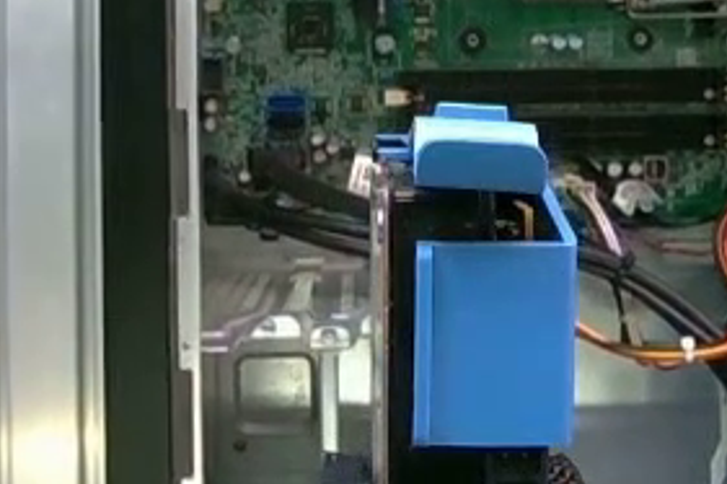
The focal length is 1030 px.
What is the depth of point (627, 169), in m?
0.445
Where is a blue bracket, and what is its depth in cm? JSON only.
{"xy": [492, 298], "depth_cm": 12.6}
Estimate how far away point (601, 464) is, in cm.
46.8
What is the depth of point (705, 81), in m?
0.449
